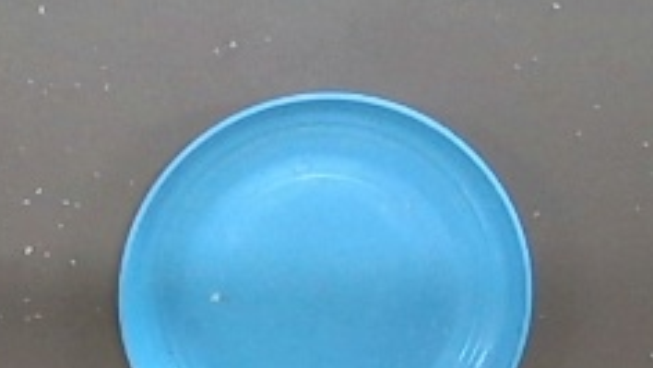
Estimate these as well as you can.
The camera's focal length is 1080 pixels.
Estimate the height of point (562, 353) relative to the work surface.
0.000 meters

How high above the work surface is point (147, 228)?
0.020 meters

